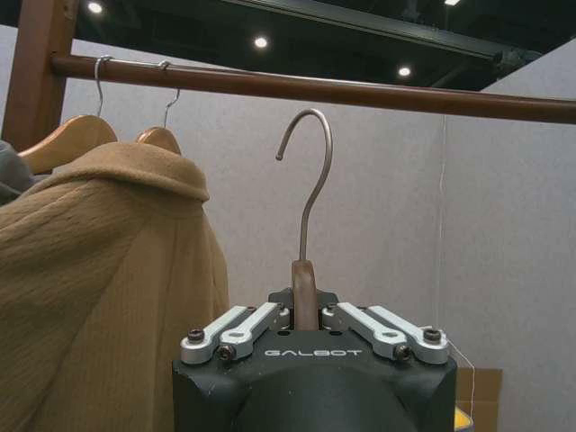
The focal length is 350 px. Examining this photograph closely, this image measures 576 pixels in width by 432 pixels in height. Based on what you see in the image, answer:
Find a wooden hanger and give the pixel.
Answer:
(305, 301)

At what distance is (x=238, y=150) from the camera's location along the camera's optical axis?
3.097 feet

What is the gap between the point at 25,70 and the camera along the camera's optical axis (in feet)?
1.233

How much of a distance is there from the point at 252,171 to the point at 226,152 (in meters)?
0.085

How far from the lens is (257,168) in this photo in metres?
0.948

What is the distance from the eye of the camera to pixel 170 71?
0.372 metres

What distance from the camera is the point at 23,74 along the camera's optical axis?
376mm

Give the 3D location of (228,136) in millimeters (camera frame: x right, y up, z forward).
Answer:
(-150, 220, 942)

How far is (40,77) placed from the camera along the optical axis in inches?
14.77

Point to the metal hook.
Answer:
[328, 156]

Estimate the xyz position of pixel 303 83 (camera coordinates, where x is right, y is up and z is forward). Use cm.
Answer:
(2.0, 14.1, 36.6)

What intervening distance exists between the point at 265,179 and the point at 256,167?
0.038 m

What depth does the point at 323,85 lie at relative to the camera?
1.207ft

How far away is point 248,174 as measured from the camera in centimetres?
94.6
